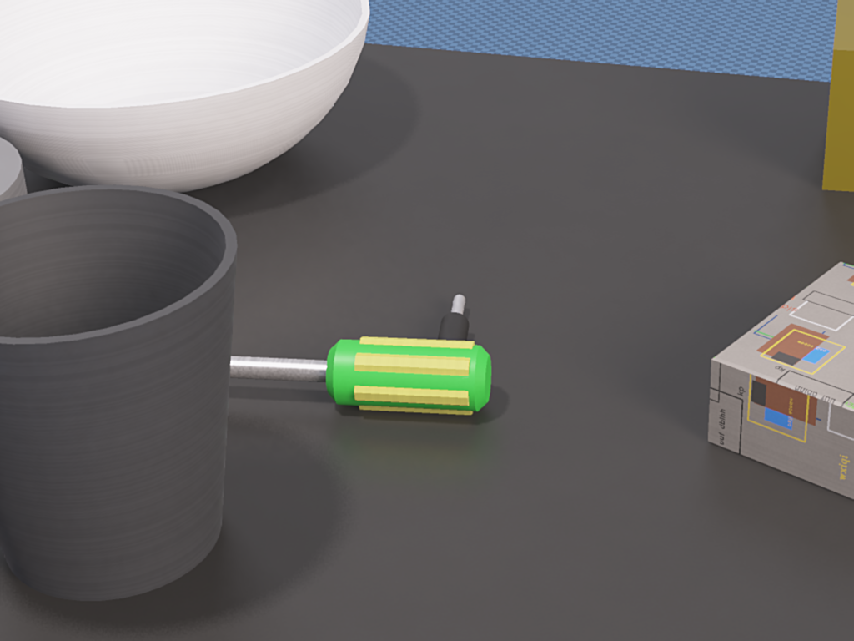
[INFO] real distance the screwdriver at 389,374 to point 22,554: 130 mm.
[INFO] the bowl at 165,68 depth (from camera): 784 mm.
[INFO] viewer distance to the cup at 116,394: 435 mm.
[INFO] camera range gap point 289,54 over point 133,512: 307 mm.
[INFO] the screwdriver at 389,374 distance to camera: 542 mm.
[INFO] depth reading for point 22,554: 475 mm.
